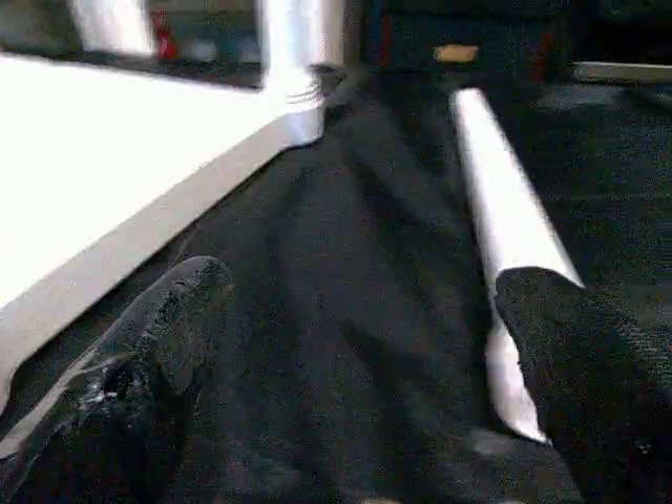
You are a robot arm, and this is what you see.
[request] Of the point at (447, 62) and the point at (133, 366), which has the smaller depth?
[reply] the point at (133, 366)
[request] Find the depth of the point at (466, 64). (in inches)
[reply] ~24.6 inches
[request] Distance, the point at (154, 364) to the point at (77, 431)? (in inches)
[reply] ~0.6 inches
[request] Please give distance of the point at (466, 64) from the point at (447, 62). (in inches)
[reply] ~1.1 inches
